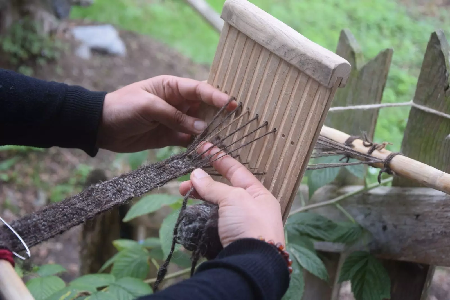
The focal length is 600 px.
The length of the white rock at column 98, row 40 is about 26 cm.
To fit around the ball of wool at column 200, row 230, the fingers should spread 7 cm.
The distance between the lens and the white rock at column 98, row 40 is 294 cm.
